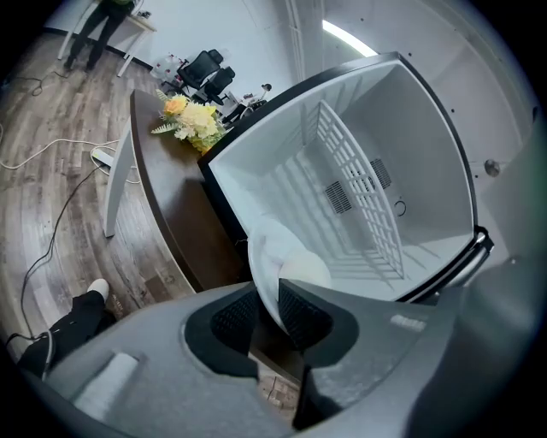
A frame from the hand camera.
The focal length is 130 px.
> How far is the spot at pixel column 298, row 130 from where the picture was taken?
About 0.230 m.
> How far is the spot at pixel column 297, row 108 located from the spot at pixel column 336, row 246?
About 0.374 m.
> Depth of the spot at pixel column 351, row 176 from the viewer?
About 0.246 m.
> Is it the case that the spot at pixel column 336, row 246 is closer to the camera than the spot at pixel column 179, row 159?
No.
